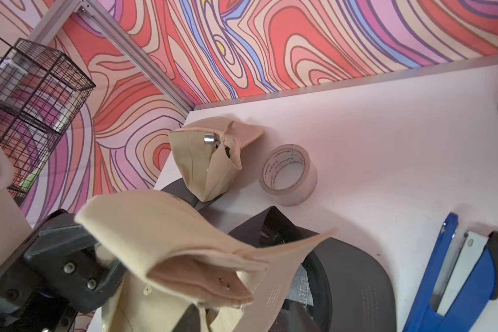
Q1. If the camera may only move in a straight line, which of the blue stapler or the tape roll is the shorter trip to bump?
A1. the blue stapler

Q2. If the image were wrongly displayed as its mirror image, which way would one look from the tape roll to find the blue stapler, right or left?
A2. left

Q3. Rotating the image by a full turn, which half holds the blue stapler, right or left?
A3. right

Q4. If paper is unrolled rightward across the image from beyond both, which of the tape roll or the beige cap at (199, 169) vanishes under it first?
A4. the beige cap

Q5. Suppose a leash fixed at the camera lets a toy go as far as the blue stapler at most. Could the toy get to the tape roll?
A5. no

